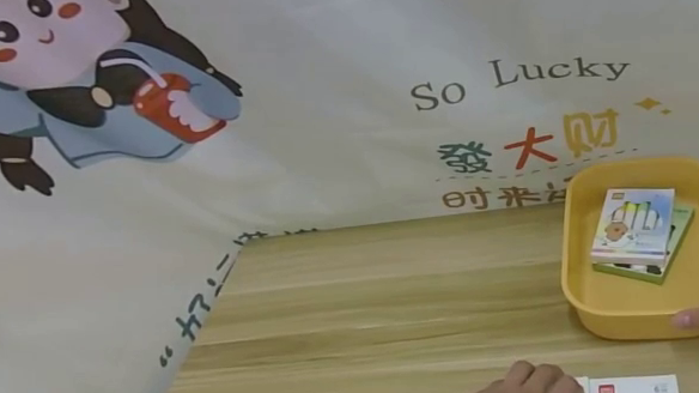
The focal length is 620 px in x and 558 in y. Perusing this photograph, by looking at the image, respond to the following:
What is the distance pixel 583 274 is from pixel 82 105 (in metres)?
0.513

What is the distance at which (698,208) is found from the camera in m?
0.617

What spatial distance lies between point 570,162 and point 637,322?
0.724 feet

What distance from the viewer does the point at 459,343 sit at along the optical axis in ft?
2.066

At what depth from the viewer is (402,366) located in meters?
0.634

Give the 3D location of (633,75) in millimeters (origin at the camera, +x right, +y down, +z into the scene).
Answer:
(262, -130, 544)

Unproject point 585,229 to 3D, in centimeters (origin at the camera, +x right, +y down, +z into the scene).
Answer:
(26.3, 4.0, 66.3)

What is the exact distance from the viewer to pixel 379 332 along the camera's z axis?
0.692 meters

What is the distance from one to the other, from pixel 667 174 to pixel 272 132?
1.428 ft

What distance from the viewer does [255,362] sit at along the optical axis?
731 mm

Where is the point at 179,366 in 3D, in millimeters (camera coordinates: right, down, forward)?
(-182, 212, 762)

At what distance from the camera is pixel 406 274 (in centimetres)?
75.9

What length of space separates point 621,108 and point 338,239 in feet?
1.386

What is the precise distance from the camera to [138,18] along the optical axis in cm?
62.4

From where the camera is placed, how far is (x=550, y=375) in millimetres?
496

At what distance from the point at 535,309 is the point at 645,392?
16.7cm

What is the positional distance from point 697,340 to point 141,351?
579 millimetres

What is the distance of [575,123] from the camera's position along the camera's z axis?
62.4 centimetres
